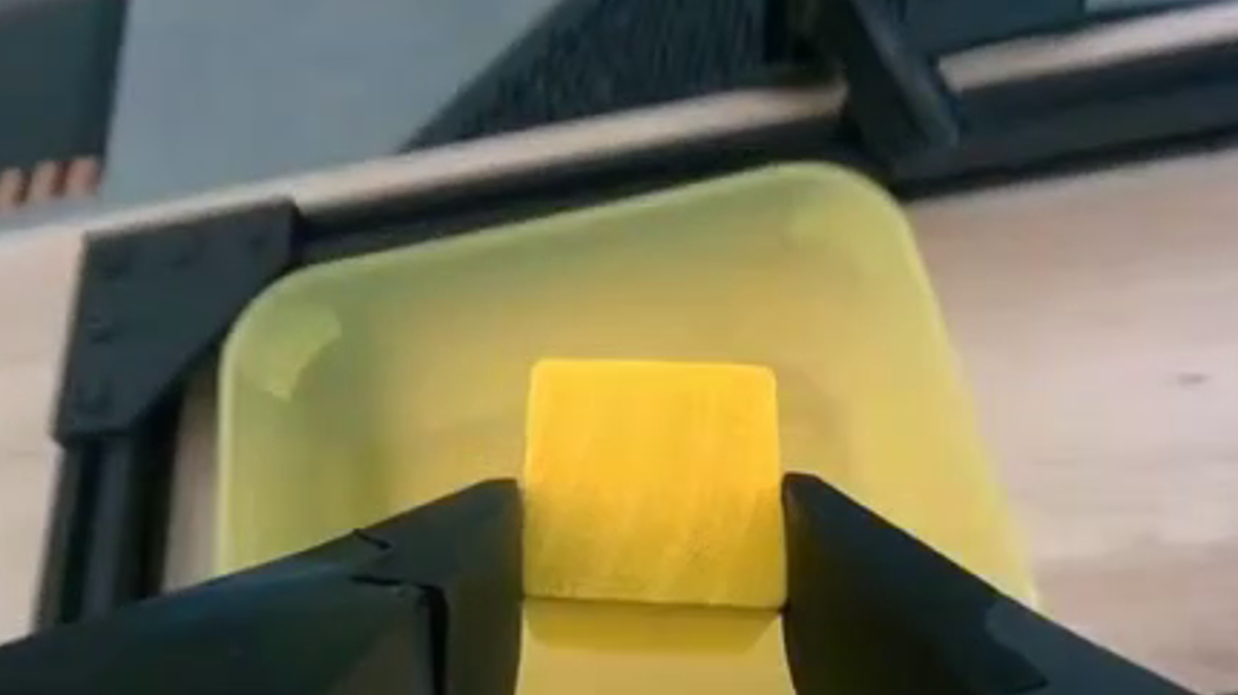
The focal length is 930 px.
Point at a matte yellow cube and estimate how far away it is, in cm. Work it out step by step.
Pixel: (653, 483)
Edges: (521, 478), (779, 488)
Apparent size = √((779 - 521)² + (488 - 478)²) = 258 px
Actual size ≈ 2.9 cm
Depth = focal length × actual size / apparent size = 930 × 2.9 / 258 = 10.5 cm
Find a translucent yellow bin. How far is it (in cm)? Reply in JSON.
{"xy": [348, 343], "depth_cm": 19.6}
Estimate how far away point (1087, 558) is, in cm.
19.6
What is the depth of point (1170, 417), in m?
0.205
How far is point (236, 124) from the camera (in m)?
1.465
